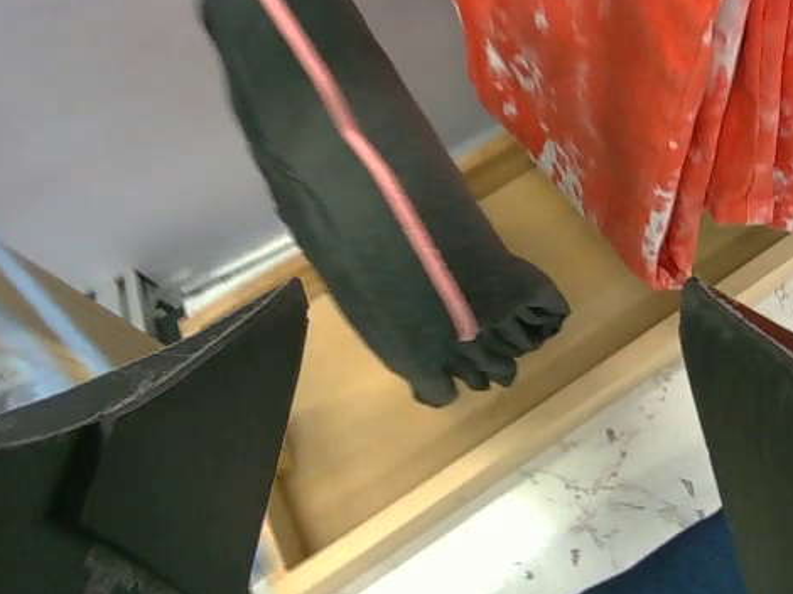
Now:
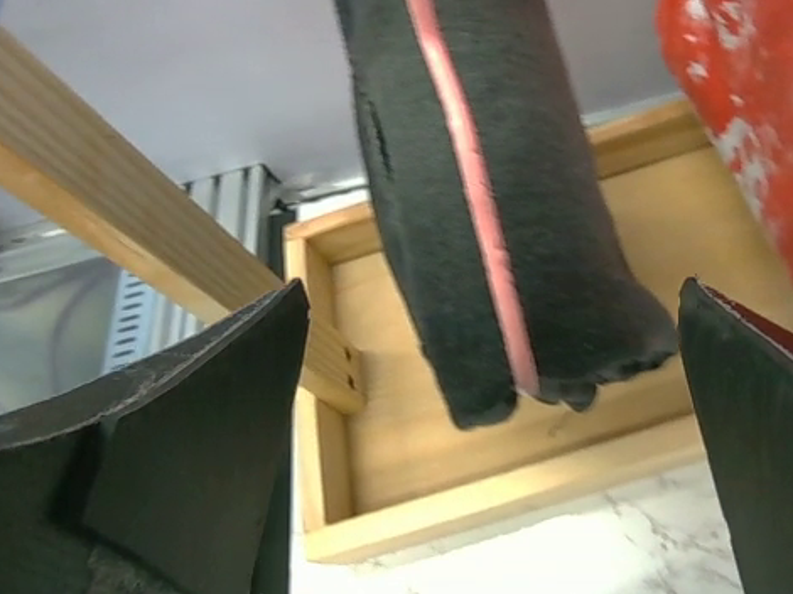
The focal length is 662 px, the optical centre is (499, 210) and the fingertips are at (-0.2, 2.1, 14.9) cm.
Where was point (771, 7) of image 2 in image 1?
[548, 58]
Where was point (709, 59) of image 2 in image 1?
[516, 100]
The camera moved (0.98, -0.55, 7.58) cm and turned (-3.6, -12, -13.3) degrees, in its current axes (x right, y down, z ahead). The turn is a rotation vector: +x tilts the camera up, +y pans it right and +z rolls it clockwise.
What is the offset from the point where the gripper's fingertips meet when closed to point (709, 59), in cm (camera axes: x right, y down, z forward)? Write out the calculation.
Same point in image 1: (516, 100)
Lens distortion: small, but the shift is too small to rely on once the turn is undone
Depth ≈ 36.3 cm
Right of the camera = (x - centre x) · depth / focal length = (709 - 499) · 36.3 / 662 = 11.5 cm
Down from the camera = (y - centre y) · depth / focal length = (59 - 210) · 36.3 / 662 = -8.3 cm
Offset = (right, down, depth) - fingertips = (11.5, -8.3, 36.3) - (-0.2, 2.1, 14.9) = (11.7, -10.4, 21.4) cm
Between the fingers? no
